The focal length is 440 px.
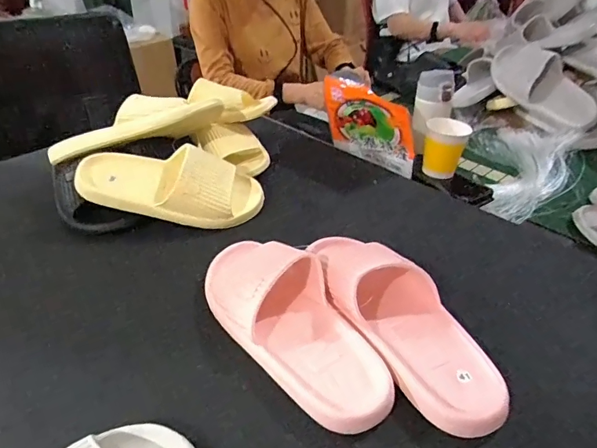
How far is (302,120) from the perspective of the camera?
105.5 centimetres

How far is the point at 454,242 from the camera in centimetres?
70.3

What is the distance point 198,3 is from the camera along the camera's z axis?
3.870 ft

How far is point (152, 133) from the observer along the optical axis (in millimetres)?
679

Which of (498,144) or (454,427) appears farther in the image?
(498,144)

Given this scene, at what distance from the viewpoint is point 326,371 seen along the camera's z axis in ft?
1.308

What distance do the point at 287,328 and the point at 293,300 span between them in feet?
0.133

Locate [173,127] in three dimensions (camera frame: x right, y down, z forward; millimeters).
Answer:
(-196, -151, 690)

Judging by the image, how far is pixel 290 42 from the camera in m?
1.259

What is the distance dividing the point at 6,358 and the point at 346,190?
0.521 m

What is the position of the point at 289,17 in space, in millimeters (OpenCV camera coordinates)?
(-28, -639, 1359)

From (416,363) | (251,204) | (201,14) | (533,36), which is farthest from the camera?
(533,36)

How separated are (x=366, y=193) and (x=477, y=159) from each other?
424mm

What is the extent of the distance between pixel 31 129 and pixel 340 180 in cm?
90.9

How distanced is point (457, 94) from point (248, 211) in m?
0.948

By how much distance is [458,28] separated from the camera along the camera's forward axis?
2073 mm

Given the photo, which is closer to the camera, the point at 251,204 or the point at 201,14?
the point at 251,204

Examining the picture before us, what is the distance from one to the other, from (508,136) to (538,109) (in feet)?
0.447

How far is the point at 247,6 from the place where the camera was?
4.060 feet

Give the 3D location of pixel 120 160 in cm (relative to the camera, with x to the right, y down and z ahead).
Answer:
(-25.1, -9.0, 61.9)

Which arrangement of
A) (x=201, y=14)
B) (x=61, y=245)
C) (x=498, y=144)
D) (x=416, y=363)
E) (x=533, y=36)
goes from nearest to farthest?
1. (x=416, y=363)
2. (x=61, y=245)
3. (x=498, y=144)
4. (x=201, y=14)
5. (x=533, y=36)

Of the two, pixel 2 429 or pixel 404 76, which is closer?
pixel 2 429

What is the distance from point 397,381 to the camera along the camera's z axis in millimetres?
395
